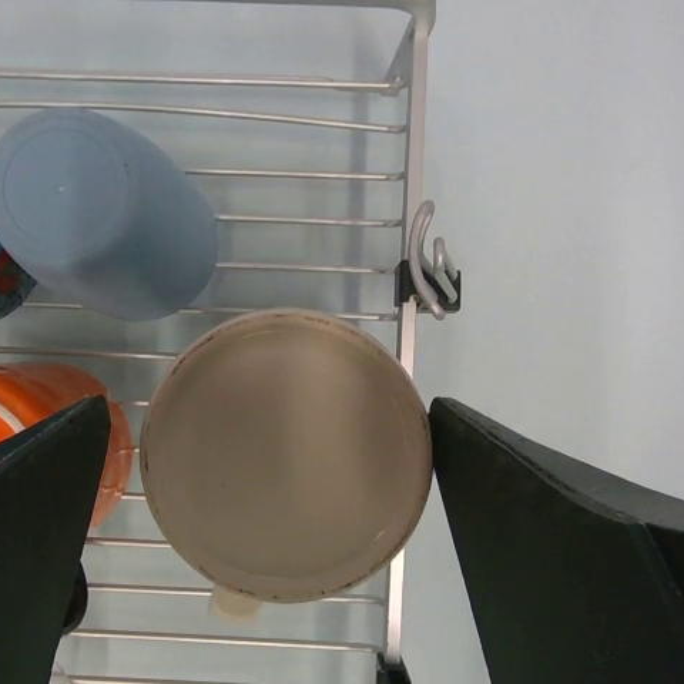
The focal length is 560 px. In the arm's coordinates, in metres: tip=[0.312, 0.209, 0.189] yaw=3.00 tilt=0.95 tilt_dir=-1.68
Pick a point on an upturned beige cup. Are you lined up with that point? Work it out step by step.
Upturned beige cup: pixel (287, 456)
Where the gripper would land, going straight down: (266, 408)
Gap right in the picture ≈ 0.006 m
Gap up in the picture ≈ -0.012 m
Picture right, in the arm's axes = (cos(yaw), sin(yaw)) = (cos(3.00), sin(3.00)) = (-0.990, 0.141)
Picture up, in the arm's axes = (-sin(yaw), cos(yaw)) = (-0.141, -0.990)
Move = gap right · picture right + gap up · picture up = 0.006 · (-0.990, 0.141) + (-0.012) · (-0.141, -0.990) = (-0.004, 0.013) m
Goal = tip + move = (0.312, 0.209) + (-0.004, 0.013) = (0.308, 0.222) m
Length of the move = √((-0.004)² + 0.013²) = 0.014 m
Lined up (within 0.02 m)? 0.014 < 0.02, so yes
